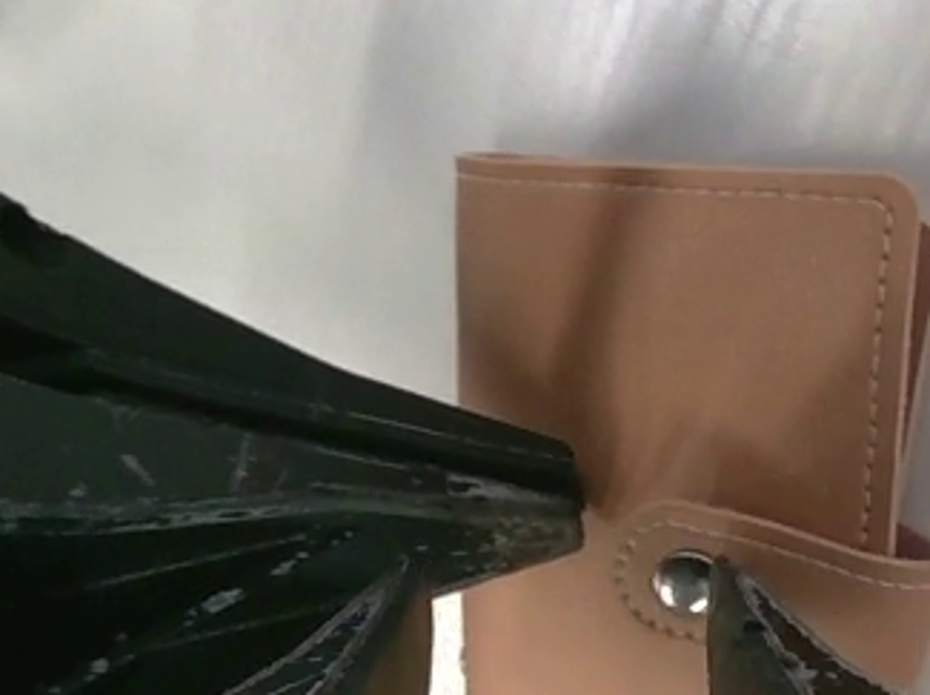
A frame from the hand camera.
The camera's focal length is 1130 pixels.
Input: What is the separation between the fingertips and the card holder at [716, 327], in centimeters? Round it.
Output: The fingertips are 4 centimeters from the card holder at [716, 327].
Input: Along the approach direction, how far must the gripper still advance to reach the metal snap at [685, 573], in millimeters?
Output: About 7 millimeters, forward only.
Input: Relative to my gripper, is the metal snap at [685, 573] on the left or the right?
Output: Right, as far as I can tell.
